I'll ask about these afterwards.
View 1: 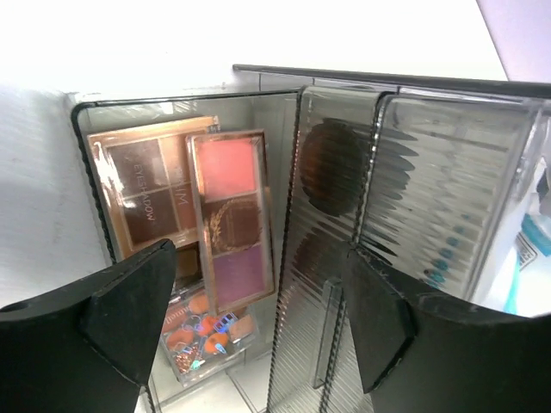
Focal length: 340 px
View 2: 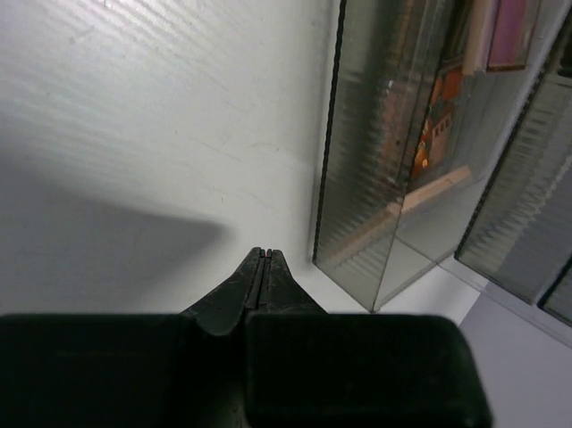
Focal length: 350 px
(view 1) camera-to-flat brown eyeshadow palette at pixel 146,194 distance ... 176 mm
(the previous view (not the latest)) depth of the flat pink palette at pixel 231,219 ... 192 mm
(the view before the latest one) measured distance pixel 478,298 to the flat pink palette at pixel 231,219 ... 124 mm
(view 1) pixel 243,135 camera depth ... 185 mm
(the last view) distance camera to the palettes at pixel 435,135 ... 195 mm
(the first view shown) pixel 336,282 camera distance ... 162 mm
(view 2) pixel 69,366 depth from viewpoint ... 31 mm
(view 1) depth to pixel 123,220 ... 173 mm
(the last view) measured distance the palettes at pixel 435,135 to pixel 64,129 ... 178 mm
